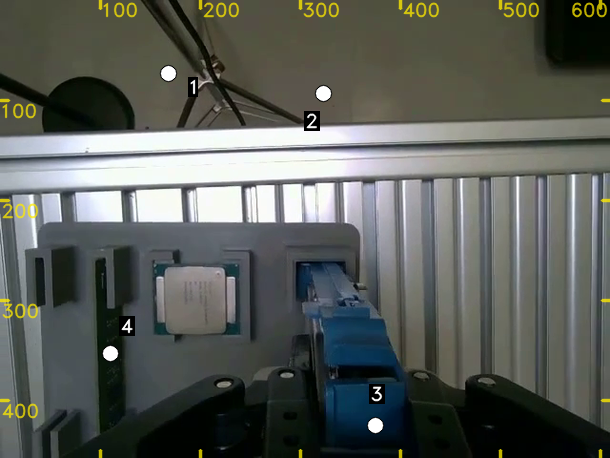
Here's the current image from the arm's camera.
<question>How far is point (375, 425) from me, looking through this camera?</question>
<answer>4.0 inches</answer>
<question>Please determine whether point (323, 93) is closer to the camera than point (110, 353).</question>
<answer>No</answer>
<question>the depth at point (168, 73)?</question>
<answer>39.8 inches</answer>
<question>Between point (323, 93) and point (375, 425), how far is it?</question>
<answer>40.2 inches</answer>
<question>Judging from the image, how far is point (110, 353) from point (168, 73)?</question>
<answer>37.9 inches</answer>
